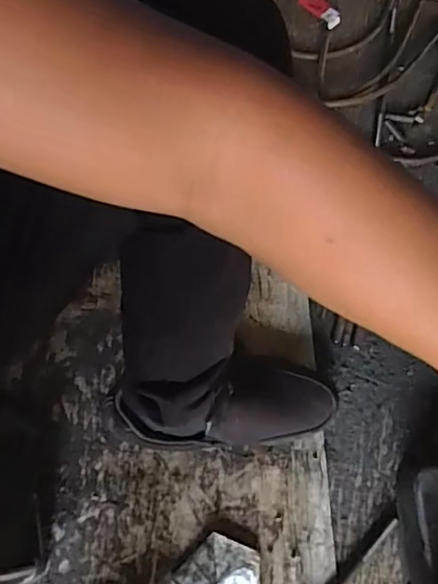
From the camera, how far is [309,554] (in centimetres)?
61.5

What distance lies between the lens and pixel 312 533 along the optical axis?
62.5 cm

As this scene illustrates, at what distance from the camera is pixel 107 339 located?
714mm

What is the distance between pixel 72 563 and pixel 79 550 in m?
0.013

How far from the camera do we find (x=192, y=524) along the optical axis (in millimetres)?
630

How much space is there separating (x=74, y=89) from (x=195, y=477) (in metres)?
0.549

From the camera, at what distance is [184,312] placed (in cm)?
49.0

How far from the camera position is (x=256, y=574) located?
0.605 m

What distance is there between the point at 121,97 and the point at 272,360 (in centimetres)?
53.0

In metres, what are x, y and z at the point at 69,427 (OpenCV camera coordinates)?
(-0.178, 0.160, 0.676)

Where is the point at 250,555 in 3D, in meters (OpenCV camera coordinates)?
(0.035, 0.282, 0.611)

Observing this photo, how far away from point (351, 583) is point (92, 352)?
0.398 m

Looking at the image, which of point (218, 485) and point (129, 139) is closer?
point (129, 139)

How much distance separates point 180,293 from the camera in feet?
1.578

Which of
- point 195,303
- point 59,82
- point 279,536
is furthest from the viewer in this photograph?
point 279,536

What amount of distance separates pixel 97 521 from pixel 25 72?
0.567m

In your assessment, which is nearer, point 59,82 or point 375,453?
point 59,82

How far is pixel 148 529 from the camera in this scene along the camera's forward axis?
0.630 meters

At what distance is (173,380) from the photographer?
0.542m

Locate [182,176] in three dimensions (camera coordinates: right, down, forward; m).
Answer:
(-0.014, -0.044, 0.206)

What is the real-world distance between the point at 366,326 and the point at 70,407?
0.507 m

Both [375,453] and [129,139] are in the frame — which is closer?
[129,139]

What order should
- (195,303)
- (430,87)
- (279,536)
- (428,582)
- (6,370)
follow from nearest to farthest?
1. (195,303)
2. (428,582)
3. (279,536)
4. (6,370)
5. (430,87)
